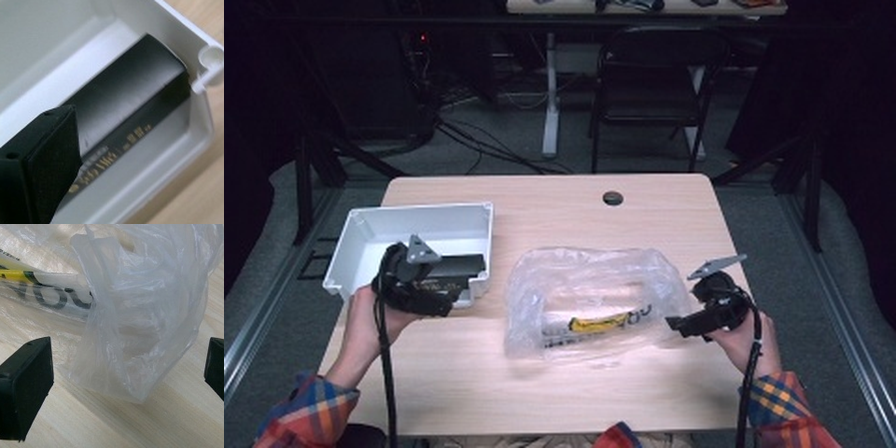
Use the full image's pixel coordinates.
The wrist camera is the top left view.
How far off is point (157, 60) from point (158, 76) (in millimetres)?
14

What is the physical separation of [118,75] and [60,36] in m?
0.129

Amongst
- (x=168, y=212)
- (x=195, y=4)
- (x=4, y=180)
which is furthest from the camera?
(x=195, y=4)

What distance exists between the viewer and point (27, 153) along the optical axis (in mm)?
74

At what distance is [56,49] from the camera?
0.320 m

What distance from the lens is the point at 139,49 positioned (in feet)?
0.712

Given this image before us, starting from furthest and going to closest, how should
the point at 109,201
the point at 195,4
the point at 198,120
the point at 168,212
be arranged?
the point at 195,4, the point at 109,201, the point at 168,212, the point at 198,120

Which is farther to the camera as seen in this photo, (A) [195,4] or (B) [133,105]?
(A) [195,4]

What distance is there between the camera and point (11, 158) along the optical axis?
74 millimetres

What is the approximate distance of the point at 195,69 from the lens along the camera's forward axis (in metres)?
0.210

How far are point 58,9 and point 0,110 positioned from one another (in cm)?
12.5

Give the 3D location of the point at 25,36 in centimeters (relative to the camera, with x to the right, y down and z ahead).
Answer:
(-8.6, -7.7, 29.3)

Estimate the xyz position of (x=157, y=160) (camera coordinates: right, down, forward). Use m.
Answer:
(0.040, 0.043, 0.233)

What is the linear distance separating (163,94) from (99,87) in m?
0.051

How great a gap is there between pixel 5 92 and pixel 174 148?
20.0cm

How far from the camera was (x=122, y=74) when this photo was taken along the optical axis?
0.703 ft

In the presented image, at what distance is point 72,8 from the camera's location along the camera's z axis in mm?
297

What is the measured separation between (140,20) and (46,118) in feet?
0.609

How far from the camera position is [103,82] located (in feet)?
0.713

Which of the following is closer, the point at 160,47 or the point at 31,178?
the point at 31,178

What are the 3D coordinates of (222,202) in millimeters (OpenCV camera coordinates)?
(88, 73, 201)

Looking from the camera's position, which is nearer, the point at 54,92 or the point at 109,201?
the point at 109,201

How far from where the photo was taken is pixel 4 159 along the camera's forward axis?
71 mm
